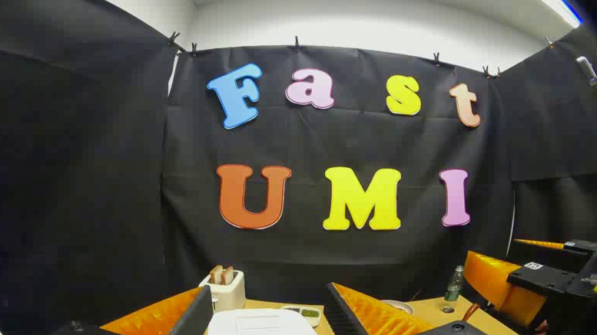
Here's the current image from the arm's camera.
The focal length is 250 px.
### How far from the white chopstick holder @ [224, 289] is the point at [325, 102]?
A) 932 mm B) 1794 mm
A)

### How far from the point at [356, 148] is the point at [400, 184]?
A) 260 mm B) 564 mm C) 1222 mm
A)

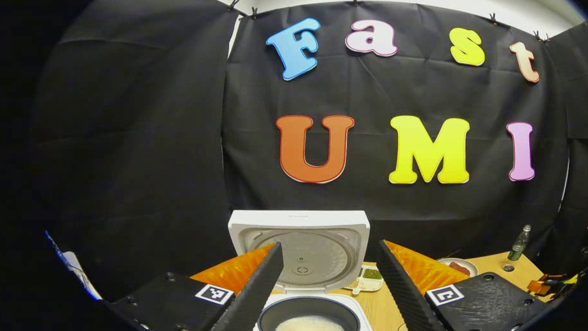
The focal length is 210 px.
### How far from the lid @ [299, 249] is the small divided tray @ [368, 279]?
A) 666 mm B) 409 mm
B)

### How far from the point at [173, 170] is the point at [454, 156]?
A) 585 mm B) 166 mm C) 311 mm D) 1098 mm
D)

